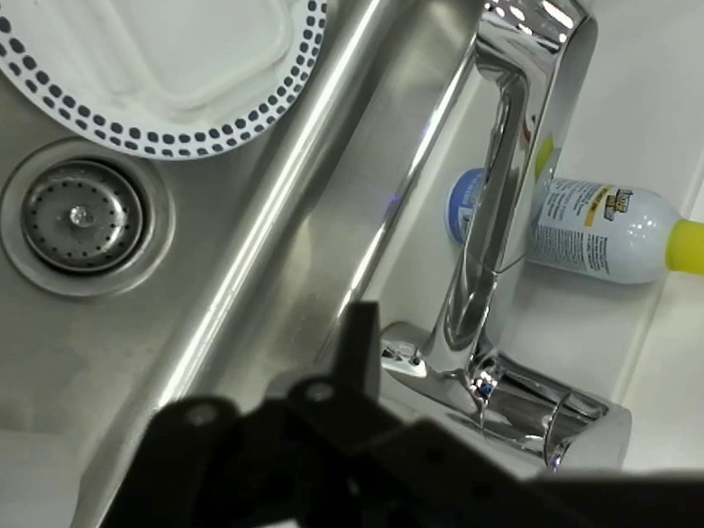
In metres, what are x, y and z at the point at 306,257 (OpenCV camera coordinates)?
(-0.035, -0.006, 0.536)

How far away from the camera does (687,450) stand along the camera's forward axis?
407 mm

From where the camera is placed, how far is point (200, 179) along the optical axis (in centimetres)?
53.6

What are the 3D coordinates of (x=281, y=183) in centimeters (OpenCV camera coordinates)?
(-5.6, -6.6, 54.7)

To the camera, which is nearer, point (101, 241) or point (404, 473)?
point (404, 473)

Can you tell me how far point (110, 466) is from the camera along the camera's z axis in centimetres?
51.2

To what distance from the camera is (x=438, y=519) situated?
0.266ft

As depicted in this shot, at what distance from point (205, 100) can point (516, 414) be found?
1.069 feet

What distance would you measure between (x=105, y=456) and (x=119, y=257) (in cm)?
14.6

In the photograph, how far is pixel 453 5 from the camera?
1.914 feet

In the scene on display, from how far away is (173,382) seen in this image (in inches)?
20.60

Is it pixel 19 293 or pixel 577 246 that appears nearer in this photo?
pixel 577 246

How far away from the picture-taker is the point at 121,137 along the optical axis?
49.0 centimetres

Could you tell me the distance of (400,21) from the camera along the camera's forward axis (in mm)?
596

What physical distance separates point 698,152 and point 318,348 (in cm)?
32.2

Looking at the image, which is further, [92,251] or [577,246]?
[92,251]

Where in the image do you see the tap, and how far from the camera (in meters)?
(470,308), 0.392 meters
